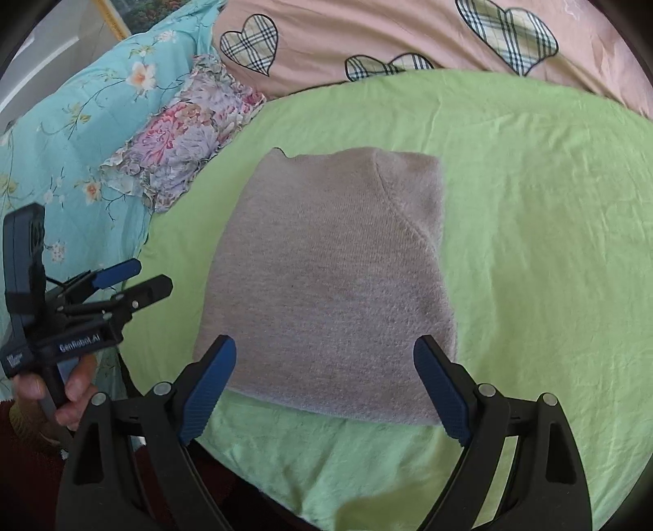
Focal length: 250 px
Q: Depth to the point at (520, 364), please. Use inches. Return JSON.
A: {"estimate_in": 5.6}
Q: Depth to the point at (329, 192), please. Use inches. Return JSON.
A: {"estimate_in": 9.9}
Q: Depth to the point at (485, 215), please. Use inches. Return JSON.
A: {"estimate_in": 8.9}
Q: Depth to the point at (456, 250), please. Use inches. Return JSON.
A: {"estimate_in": 8.7}
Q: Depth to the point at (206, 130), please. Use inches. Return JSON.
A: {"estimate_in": 20.3}
